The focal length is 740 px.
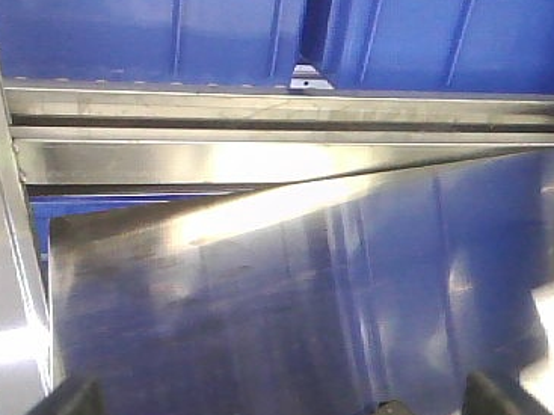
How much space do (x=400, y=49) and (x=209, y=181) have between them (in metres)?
0.252

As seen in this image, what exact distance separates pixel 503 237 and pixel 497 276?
0.060 m

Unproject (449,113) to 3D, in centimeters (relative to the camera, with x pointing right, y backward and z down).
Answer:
(17.4, -75.3, -9.4)

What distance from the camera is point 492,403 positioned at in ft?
0.338

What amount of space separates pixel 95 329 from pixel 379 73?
0.416 m

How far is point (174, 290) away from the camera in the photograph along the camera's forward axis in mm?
535

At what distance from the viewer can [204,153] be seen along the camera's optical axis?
2.125 ft

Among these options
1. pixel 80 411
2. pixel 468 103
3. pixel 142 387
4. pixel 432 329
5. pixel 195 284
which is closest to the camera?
pixel 80 411

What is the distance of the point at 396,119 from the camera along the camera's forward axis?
73.9 cm

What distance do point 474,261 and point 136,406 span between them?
0.921ft

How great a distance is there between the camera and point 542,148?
2.471 feet

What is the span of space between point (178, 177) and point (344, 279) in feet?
0.616

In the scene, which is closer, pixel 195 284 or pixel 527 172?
pixel 195 284

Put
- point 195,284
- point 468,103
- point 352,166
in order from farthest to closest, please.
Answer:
1. point 468,103
2. point 352,166
3. point 195,284

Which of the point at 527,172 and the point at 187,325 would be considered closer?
the point at 187,325

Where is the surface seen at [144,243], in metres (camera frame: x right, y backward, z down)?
(-0.105, -0.588, 0.029)

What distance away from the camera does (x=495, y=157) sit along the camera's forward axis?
29.12 inches

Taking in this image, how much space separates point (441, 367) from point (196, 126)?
1.080 feet

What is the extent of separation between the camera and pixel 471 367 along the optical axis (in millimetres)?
464

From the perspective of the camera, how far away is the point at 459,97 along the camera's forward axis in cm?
75.6

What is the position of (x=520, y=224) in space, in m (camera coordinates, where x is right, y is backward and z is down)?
(0.203, -0.620, 0.014)

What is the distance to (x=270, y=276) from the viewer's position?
1.807 feet

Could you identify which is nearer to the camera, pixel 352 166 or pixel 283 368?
pixel 283 368
